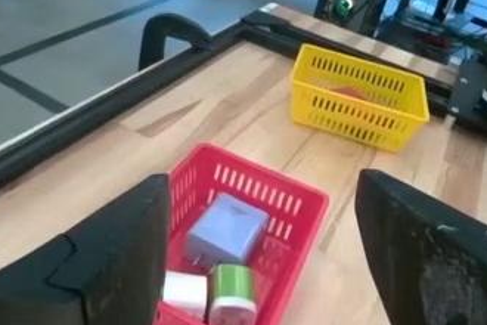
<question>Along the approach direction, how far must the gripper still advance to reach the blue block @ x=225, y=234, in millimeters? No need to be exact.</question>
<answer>205 mm.</answer>
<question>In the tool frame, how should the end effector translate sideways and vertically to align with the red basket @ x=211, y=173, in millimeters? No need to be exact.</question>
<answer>Left 23 mm and down 129 mm.</answer>
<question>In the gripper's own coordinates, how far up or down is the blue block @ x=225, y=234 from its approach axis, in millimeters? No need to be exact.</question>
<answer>Down 151 mm.</answer>
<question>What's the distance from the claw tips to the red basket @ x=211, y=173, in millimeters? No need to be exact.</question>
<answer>291 mm.</answer>
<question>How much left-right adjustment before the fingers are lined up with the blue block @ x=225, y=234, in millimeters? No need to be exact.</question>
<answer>Left 12 mm.</answer>
